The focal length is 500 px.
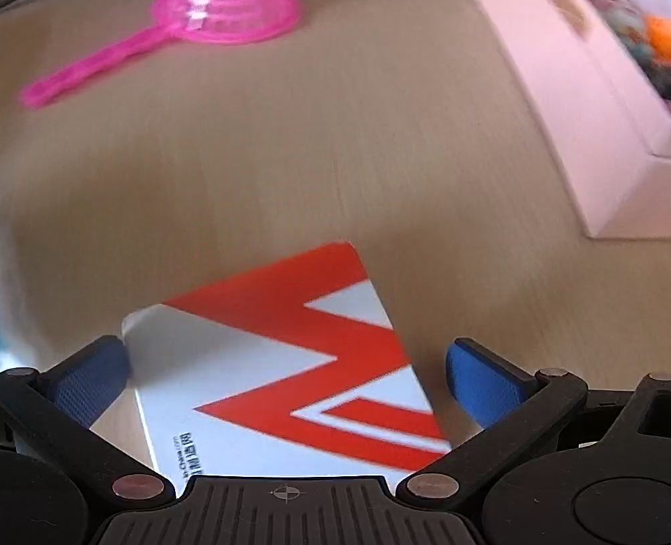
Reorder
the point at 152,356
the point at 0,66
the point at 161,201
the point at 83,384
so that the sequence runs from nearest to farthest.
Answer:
1. the point at 83,384
2. the point at 152,356
3. the point at 161,201
4. the point at 0,66

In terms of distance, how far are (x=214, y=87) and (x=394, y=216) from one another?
105mm

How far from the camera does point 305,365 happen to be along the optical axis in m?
0.14

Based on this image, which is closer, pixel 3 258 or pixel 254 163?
pixel 3 258

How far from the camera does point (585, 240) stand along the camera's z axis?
200mm

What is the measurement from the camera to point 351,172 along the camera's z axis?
0.20 m

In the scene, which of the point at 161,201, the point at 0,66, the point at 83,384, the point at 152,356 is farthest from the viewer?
the point at 0,66

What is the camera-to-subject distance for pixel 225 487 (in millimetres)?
63

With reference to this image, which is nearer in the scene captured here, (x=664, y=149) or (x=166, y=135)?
(x=664, y=149)

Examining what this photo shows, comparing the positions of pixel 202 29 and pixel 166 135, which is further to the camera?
pixel 202 29

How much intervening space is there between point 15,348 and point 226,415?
0.207 feet

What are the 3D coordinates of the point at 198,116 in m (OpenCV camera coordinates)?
(-0.061, -0.069, 0.209)

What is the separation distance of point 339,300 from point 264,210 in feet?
0.20

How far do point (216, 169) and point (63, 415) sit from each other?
13.8 centimetres

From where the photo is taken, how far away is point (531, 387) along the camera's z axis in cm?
10.1

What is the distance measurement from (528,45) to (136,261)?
21.4 cm

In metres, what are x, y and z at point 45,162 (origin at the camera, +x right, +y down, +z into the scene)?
(-0.125, -0.046, 0.188)

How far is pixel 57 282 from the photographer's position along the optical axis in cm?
16.3

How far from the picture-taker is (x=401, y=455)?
0.417ft

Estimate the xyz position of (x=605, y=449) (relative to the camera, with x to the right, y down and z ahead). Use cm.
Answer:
(4.4, 2.9, 6.9)

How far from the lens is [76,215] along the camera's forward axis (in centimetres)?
17.7

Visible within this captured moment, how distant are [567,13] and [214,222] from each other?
0.18 metres

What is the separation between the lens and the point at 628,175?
17.1 centimetres
